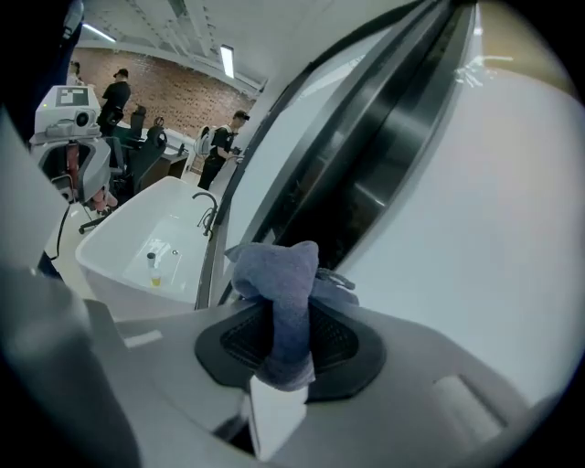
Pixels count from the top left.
If you measured straight from the point at (x=279, y=123) to the point at (x=188, y=118) with a ruler, what would you get? [m]
=> 3.379 m
Would you say the point at (x=279, y=123) lies more than 1.8 m from where the camera is? Answer yes or no.
=> No
Checking: how far is the point at (x=297, y=158) from my camera right now? [m]
=> 0.203 m
Length of the straight line joining the point at (x=362, y=262) and the point at (x=357, y=108)? [m]
=> 0.207 m
